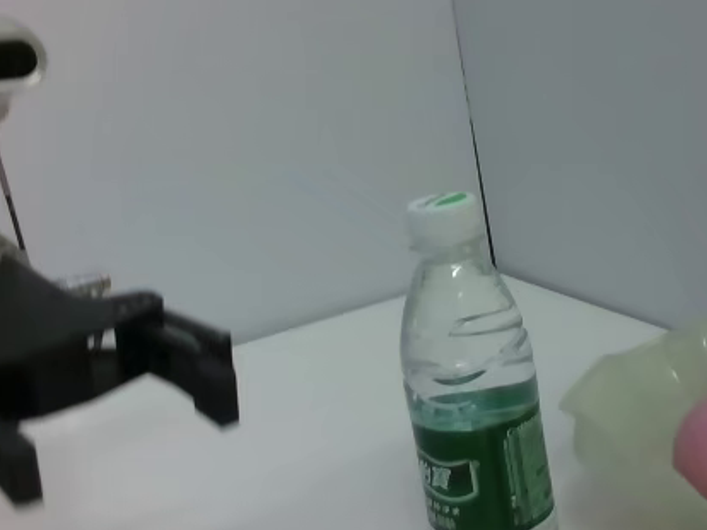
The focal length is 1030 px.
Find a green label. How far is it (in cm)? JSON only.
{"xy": [487, 476], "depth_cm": 45.1}
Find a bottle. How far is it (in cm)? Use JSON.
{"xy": [468, 361], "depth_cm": 44.4}
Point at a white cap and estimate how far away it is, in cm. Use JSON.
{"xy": [441, 221], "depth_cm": 43.7}
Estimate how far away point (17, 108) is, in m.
0.794
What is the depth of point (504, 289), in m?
0.461
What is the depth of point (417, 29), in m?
0.917
